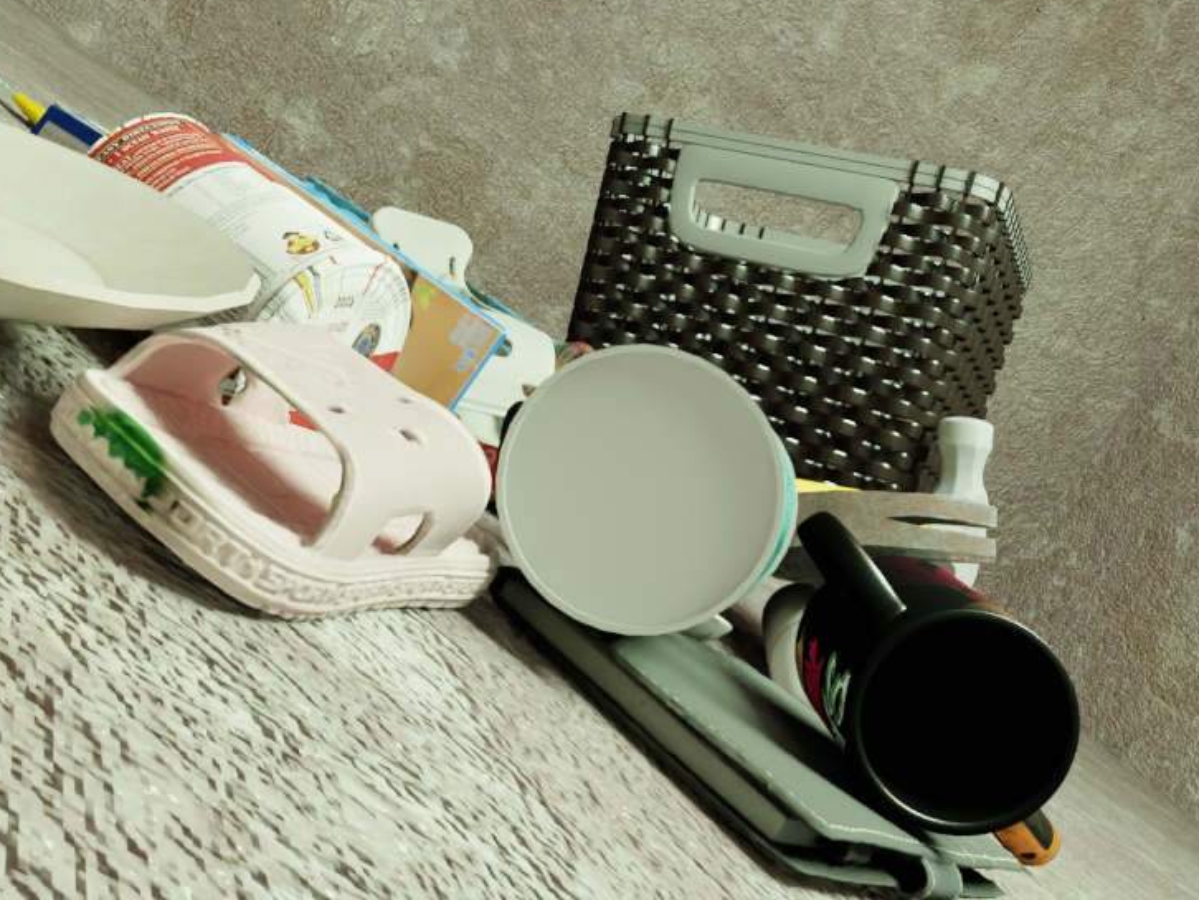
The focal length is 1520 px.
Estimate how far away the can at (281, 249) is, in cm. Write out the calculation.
Edges: (106, 132), (400, 352)
Actual size ≈ 14.0 cm
Size in pixels = √((400 - 106)² + (352 - 132)²) = 367 px
Depth = focal length · actual size / size in pixels = 1520 · 14.0 / 367 = 58.0 cm
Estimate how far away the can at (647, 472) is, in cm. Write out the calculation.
Edges: (495, 489), (797, 491)
Actual size ≈ 11.7 cm
Size in pixels = √((797 - 495)² + (491 - 489)²) = 302 px
Depth = focal length · actual size / size in pixels = 1520 · 11.7 / 302 = 58.9 cm
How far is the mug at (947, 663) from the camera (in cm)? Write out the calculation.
Edges: (798, 624), (1060, 785)
Actual size ≈ 11.9 cm
Size in pixels = √((1060 - 798)² + (785 - 624)²) = 308 px
Depth = focal length · actual size / size in pixels = 1520 · 11.9 / 308 = 58.7 cm
